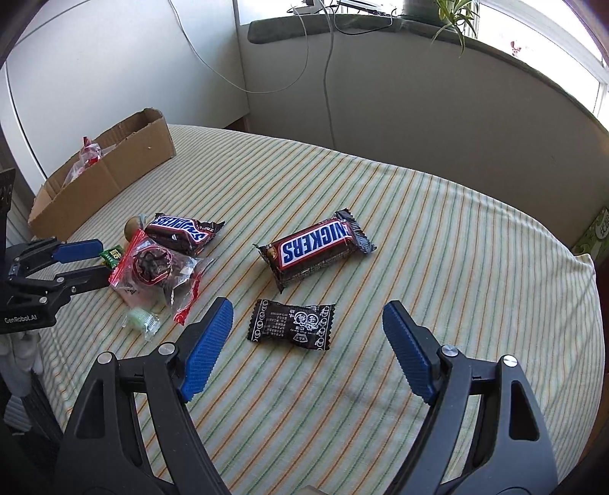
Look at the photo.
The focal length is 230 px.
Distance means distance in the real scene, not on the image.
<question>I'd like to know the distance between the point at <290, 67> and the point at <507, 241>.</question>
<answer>61.6 cm</answer>
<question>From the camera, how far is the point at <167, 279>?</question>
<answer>13.2 cm</answer>
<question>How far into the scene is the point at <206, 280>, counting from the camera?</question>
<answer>15.9 cm</answer>
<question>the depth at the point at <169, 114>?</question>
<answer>44.8 cm</answer>
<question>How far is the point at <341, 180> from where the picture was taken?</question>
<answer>21.8 cm</answer>
